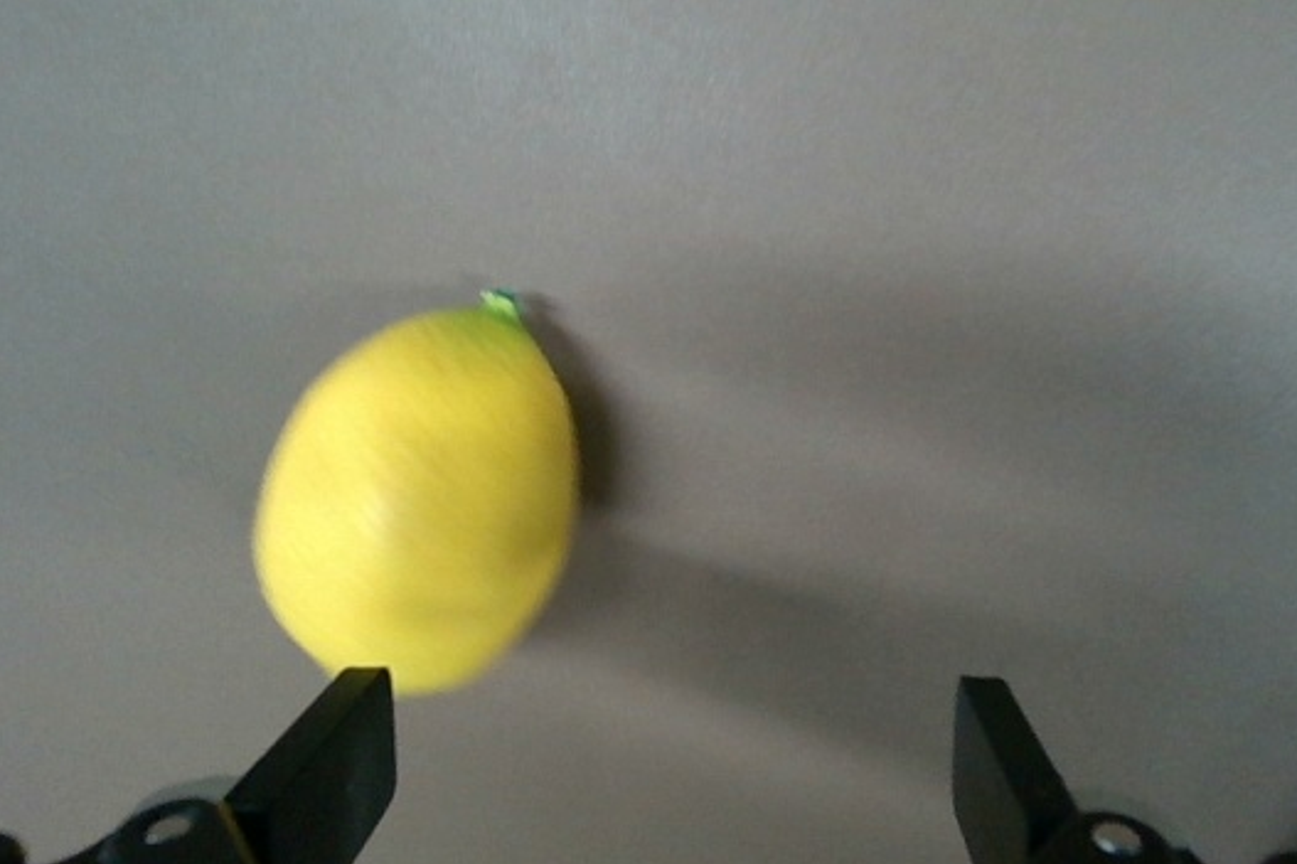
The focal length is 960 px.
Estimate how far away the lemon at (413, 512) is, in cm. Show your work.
Actual size ≈ 7.6 cm
Endpoints: (266, 603), (570, 416)
Size in the image = √((570 − 266)² + (603 − 416)²) = 357 px
Distance from the camera = focal length × actual size ÷ size in the image = 960 × 7.6 ÷ 357 = 20.4 cm
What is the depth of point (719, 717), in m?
0.257
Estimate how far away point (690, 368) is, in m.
0.239
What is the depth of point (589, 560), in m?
0.251
